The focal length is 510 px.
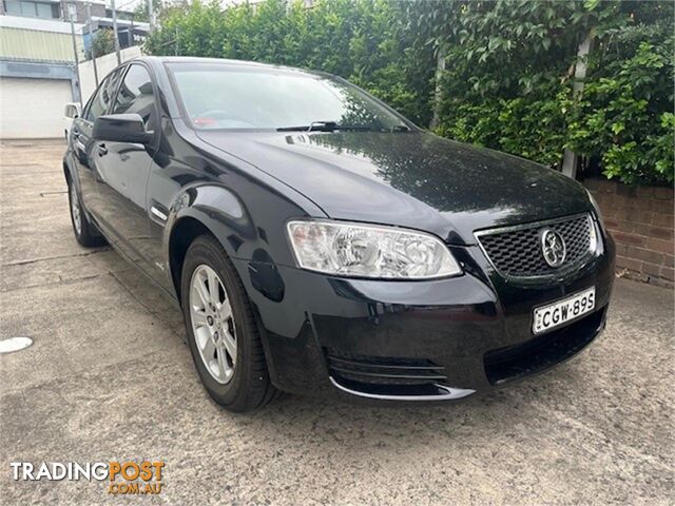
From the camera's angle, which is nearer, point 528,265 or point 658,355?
point 528,265

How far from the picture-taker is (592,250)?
2127 millimetres

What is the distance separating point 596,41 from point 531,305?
2.92 metres

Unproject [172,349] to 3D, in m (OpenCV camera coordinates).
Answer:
(-0.88, 0.51, 2.72)

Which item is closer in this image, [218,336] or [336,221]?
[336,221]

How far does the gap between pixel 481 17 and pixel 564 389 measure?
312 cm

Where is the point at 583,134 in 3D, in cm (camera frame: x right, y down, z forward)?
(177, -85, 368)

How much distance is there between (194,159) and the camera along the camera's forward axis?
222cm

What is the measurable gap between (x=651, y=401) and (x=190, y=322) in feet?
6.89

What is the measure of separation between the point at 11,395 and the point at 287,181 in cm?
161

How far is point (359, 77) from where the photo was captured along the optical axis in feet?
18.6

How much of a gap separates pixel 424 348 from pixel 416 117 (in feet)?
13.3

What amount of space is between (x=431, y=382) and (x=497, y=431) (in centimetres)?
55

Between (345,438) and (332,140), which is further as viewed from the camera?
(332,140)

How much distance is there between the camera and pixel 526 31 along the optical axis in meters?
3.83

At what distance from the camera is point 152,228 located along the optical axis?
254 cm

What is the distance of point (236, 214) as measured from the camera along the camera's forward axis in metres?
1.88

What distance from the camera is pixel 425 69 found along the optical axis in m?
5.04

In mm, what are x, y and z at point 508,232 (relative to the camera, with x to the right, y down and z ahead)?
(611, -73, 1820)

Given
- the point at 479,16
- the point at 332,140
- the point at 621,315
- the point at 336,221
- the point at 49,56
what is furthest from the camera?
the point at 49,56

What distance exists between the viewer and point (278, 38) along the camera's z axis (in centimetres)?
706

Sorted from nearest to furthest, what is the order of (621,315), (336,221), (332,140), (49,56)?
1. (336,221)
2. (332,140)
3. (621,315)
4. (49,56)

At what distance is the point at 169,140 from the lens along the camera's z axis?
244 centimetres
